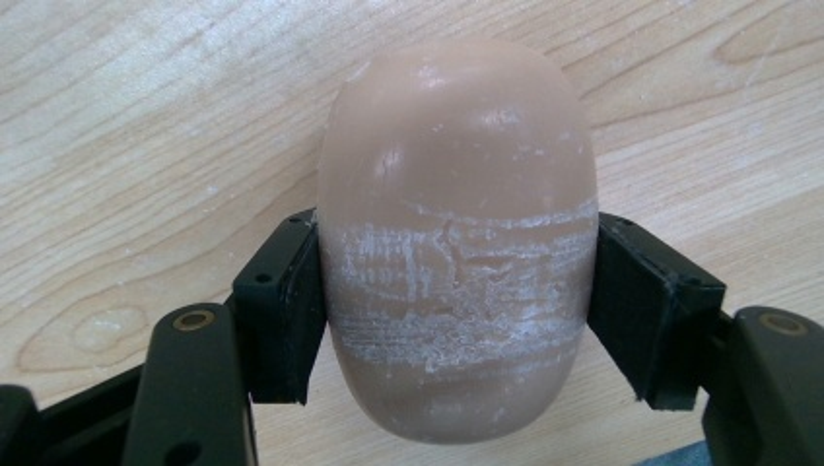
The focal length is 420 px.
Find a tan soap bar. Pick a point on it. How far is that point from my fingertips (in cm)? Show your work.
Where the fingertips would meet: pixel (448, 261), depth ≈ 11.4 cm
Tan soap bar: pixel (459, 202), depth ≈ 6.4 cm
Ahead = object depth - fingertip depth = 6.4 - 11.4 = -5.0 cm
Right of the fingertips ≈ -0.2 cm
Down from the fingertips ≈ -1.2 cm
Straight-line distance = sqrt(ahead^2 + right^2 + down^2) = sqrt((-5.0)^2 + (-0.2)^2 + (-1.2)^2) = 5.1 cm
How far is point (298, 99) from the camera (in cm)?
10.5
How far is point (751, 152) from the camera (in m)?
0.115
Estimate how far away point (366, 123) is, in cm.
6.5
